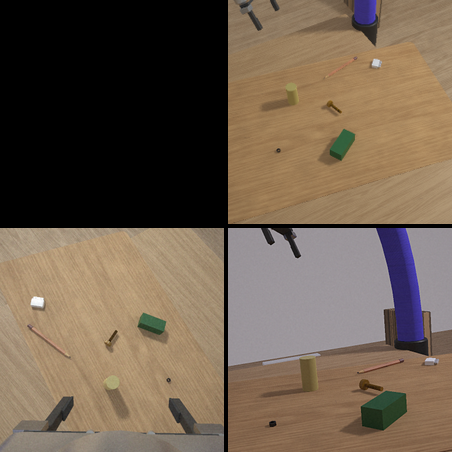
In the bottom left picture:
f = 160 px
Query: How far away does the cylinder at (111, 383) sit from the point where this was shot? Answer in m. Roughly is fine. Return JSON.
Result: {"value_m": 0.35}
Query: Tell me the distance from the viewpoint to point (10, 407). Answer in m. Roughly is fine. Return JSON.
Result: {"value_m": 0.36}
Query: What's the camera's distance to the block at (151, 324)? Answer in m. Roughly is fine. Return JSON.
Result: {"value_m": 0.45}
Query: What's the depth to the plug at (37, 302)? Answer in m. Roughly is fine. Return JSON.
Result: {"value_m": 0.44}
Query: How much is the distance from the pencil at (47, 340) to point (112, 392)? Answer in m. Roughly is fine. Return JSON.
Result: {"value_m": 0.20}
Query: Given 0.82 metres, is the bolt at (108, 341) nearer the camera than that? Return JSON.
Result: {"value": true}
